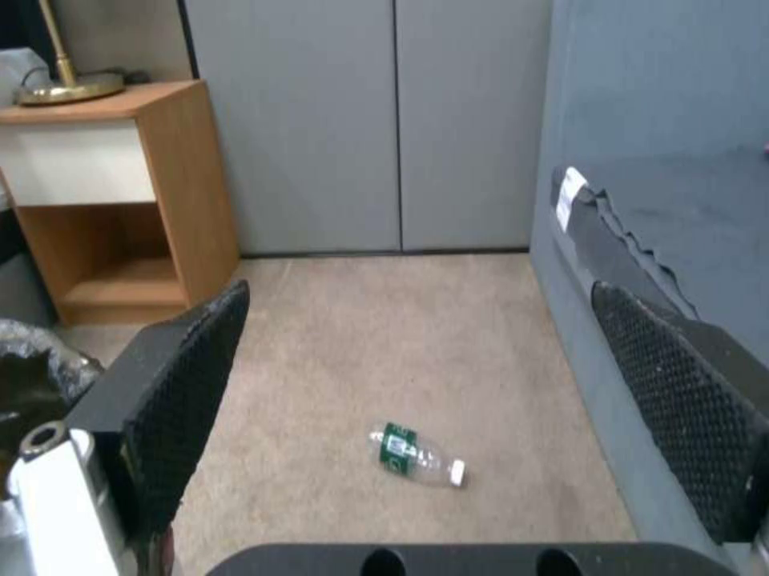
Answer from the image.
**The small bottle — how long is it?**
About 20.6 cm

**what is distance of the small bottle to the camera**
About 72.7 cm

